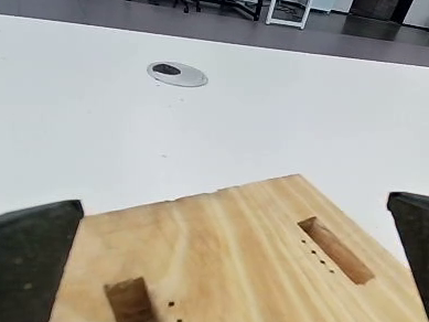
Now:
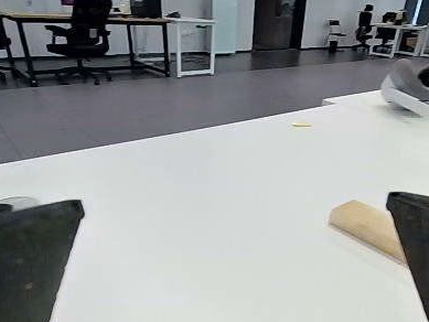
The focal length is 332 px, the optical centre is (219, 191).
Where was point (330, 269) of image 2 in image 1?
out of view
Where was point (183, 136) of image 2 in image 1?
[328, 59]
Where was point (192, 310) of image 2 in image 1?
hidden
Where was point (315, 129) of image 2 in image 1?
out of view
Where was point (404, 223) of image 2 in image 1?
on the gripper
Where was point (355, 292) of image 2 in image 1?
out of view
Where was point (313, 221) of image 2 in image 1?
out of view
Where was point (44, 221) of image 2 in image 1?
on the gripper
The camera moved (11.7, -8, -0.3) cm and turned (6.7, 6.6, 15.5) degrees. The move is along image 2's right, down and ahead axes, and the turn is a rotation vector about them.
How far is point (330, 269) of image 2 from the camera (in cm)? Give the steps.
Match in image 1: out of view, so can't triangulate
Depth ≈ 30.1 cm
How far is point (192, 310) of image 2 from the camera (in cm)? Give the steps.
Match in image 1: hidden, so can't triangulate
Depth ≈ 24.9 cm
